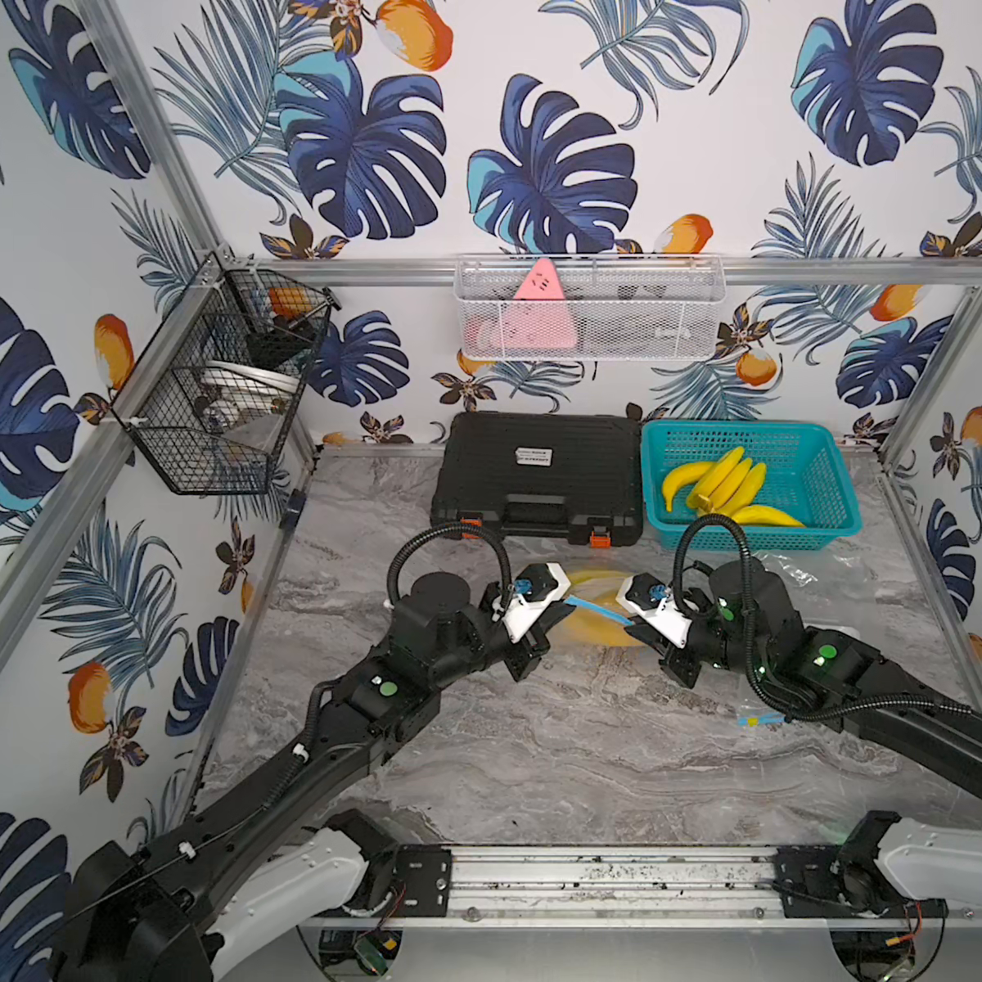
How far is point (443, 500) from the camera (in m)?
1.062
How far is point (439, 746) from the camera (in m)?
0.876
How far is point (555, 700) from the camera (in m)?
0.916
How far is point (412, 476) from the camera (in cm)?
120.2
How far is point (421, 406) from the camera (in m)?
1.219
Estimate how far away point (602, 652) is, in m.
0.964
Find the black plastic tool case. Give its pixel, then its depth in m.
(527, 476), 1.100 m
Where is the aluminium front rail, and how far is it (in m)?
(502, 887), 0.772 m
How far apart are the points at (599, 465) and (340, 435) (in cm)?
56.4
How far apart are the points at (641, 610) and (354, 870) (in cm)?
39.7
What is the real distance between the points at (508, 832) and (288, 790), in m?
0.406
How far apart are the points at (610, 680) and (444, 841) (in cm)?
31.7
